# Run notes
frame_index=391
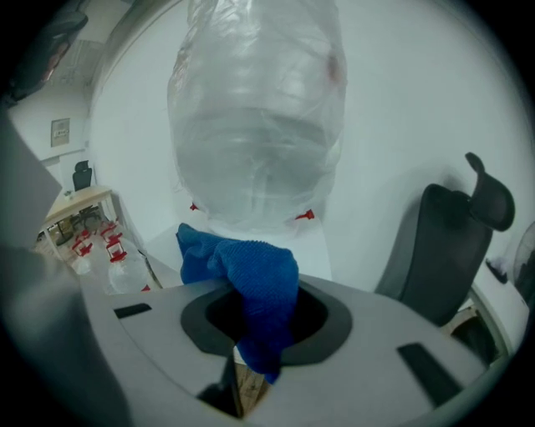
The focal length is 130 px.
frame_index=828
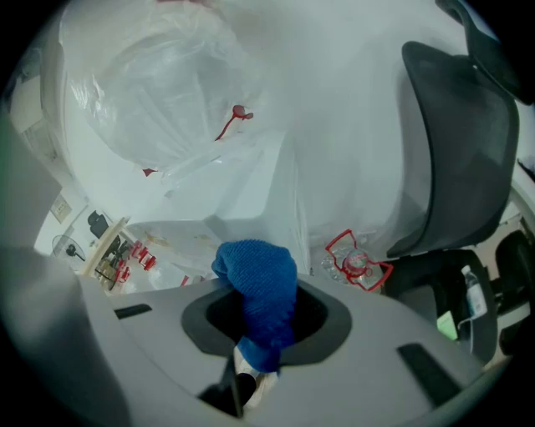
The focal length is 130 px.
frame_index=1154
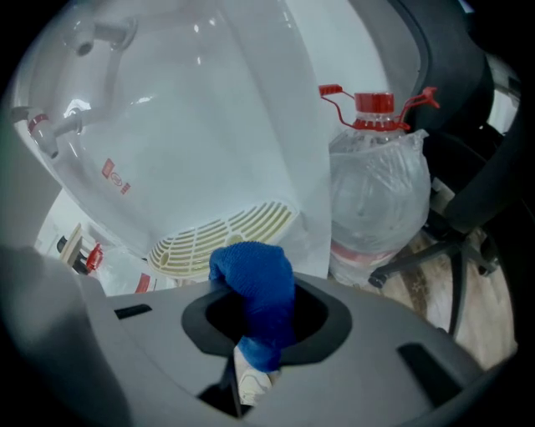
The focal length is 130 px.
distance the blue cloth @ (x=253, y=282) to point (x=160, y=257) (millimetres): 142
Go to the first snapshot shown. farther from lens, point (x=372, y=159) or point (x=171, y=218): point (x=171, y=218)
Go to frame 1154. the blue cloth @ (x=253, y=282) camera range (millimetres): 69
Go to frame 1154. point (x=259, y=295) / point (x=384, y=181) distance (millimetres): 192
